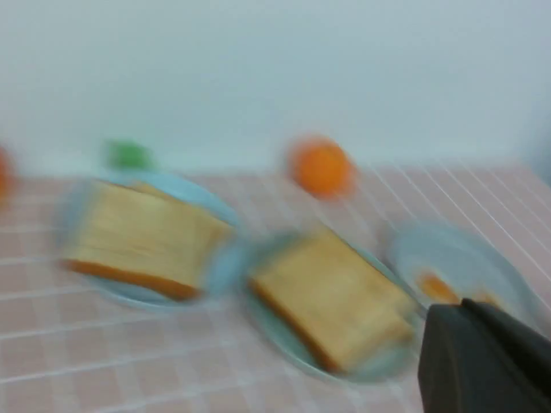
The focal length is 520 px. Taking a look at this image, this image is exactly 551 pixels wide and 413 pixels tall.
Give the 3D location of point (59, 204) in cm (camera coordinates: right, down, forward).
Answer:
(-21.7, -0.2, 51.6)

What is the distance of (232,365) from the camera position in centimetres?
44.5

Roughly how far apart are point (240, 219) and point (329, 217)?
0.414 feet

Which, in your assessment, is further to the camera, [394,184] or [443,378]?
[394,184]

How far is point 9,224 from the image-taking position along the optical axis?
1.559 ft

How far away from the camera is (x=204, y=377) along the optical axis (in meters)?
0.43

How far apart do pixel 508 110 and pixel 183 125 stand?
0.55 metres

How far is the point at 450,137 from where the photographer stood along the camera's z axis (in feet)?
2.77

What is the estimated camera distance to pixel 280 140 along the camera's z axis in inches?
26.99

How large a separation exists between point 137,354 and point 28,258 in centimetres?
13.3

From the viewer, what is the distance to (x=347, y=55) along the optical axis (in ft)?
2.07

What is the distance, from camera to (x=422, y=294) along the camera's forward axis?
59.9 cm

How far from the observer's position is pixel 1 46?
1.484ft

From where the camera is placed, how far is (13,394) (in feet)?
1.19

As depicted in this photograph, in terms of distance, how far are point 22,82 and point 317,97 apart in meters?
0.34

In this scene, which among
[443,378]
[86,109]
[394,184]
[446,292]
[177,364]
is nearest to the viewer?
[443,378]

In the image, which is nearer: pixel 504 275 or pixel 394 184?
pixel 504 275

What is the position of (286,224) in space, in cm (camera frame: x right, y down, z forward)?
(1.3, 2.2, 62.2)

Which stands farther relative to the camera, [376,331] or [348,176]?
[348,176]

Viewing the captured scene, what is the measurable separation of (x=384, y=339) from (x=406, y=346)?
4.2cm

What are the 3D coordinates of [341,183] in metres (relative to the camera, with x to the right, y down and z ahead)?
(0.086, -0.030, 0.675)

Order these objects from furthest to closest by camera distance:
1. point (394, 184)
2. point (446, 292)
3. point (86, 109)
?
point (394, 184), point (446, 292), point (86, 109)

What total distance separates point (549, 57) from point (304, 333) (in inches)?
24.23
